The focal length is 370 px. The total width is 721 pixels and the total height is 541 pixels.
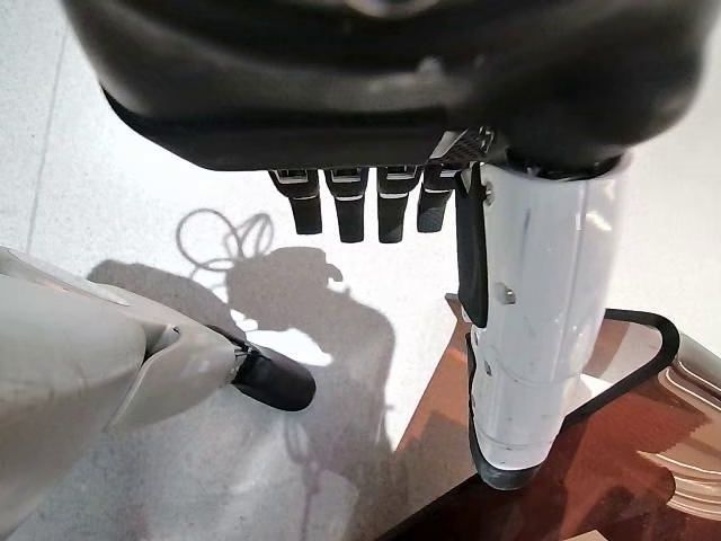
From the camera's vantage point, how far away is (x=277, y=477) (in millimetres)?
445

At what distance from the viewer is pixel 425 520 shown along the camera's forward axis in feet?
1.16

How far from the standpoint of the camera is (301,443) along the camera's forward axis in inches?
18.10

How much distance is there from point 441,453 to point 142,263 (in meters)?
0.47

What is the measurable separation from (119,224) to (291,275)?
8.70 inches

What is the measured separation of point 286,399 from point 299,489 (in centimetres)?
11.6

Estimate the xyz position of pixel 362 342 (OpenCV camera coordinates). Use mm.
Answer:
(-11, 107, 507)

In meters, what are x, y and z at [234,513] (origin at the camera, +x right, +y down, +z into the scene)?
(-0.157, 0.289, 0.425)

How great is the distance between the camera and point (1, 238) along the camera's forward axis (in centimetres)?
42.5

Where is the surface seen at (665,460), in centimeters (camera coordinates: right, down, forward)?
(33.7, 22.2, 41.2)

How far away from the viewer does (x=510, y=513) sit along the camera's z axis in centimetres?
54.1

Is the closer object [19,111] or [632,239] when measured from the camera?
[19,111]

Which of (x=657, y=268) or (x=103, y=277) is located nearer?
(x=103, y=277)

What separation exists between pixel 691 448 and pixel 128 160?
76.0cm

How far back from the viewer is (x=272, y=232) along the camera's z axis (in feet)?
1.67

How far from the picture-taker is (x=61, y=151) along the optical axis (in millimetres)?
459

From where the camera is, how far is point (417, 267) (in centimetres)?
55.1

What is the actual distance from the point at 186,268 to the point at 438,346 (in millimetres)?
361

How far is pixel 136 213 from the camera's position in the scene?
0.47 m

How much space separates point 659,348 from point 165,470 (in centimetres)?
49.7

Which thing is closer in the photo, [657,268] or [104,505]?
[104,505]
